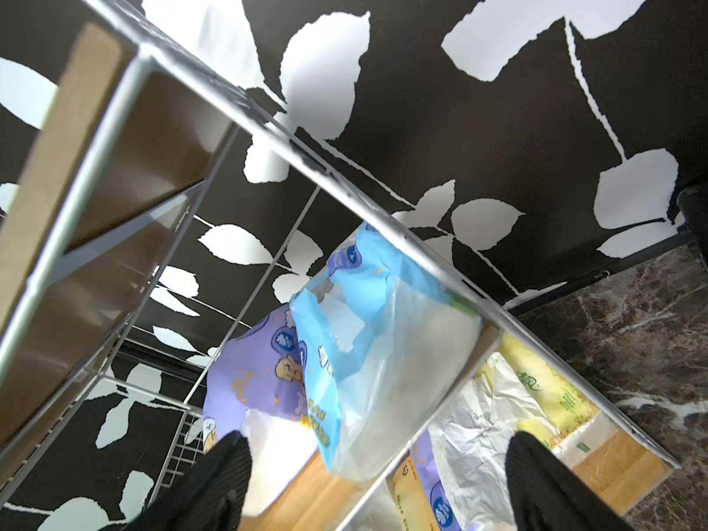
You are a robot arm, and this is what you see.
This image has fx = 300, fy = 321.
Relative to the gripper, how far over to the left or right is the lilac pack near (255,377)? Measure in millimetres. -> Left by 85 mm.
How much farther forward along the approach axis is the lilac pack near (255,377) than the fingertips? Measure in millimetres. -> 95 mm.
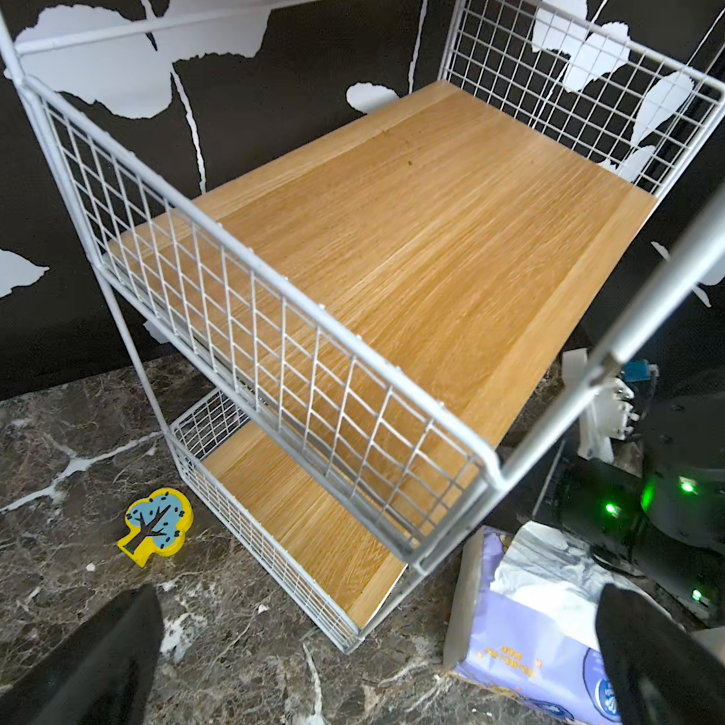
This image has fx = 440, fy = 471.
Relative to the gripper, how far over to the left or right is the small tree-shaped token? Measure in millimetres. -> Left by 184 mm.
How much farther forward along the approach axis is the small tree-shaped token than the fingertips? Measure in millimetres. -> 199 mm.
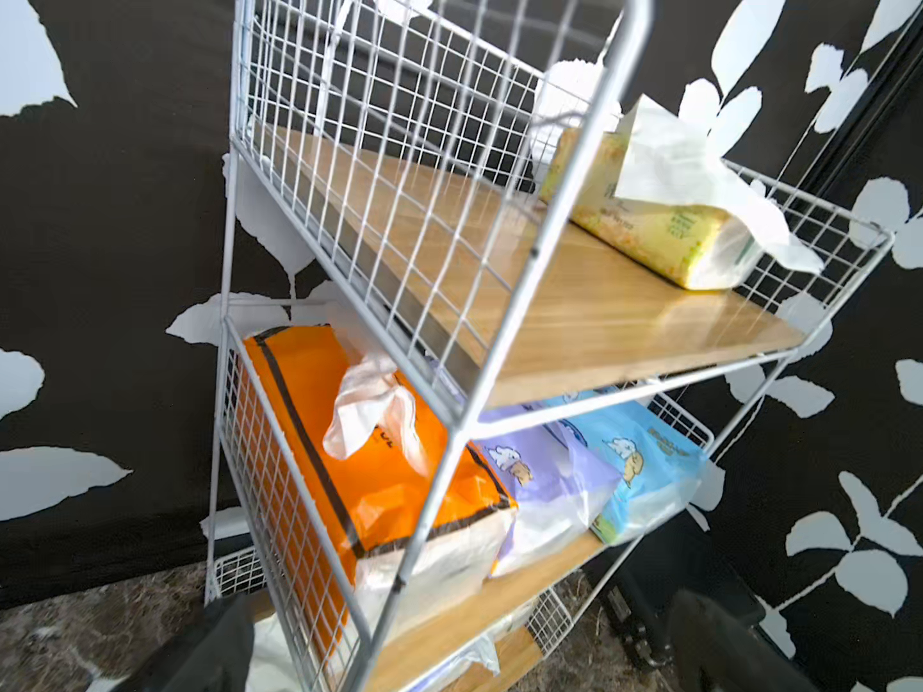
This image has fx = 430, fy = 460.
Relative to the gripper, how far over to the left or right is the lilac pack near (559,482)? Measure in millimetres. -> Right by 52 mm.
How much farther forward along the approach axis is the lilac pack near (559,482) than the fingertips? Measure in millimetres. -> 135 mm.
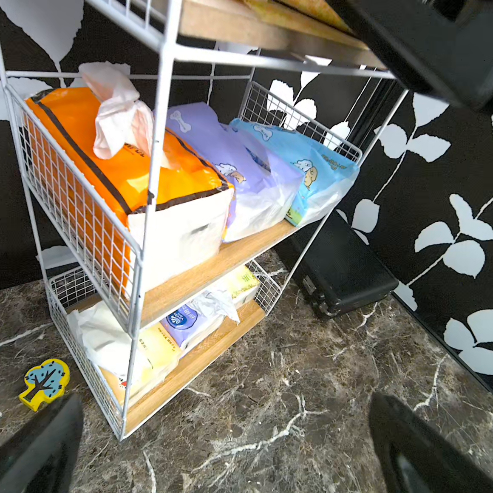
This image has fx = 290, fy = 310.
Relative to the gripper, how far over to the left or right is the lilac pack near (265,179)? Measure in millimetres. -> Right by 30 mm.
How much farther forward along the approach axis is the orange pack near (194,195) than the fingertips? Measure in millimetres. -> 123 mm.
